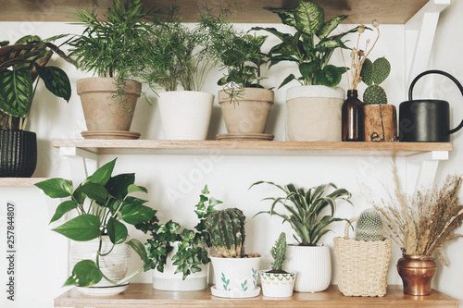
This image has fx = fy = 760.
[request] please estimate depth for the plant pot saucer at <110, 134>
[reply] Roughly 192.5 centimetres from the viewpoint.
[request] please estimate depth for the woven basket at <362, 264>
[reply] Roughly 192.5 centimetres from the viewpoint.
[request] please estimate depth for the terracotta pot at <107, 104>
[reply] Roughly 193.1 centimetres from the viewpoint.
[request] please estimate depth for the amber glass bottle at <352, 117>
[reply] Roughly 196.2 centimetres from the viewpoint.
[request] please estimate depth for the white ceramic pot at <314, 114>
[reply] Roughly 193.6 centimetres from the viewpoint.
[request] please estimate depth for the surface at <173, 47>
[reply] Roughly 195.2 centimetres from the viewpoint.
